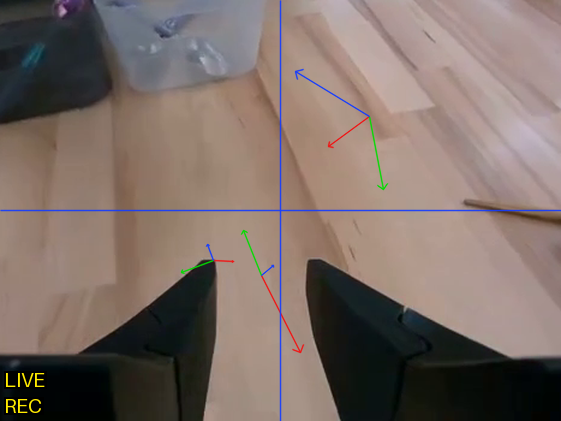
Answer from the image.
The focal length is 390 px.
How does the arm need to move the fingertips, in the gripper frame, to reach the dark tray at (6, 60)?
7.2 inches to the left, then 2.2 inches up, then 8.7 inches forward
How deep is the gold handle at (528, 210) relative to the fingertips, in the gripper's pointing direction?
Approx. 6.0 inches
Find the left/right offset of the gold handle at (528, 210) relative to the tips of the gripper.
7.7 inches to the right
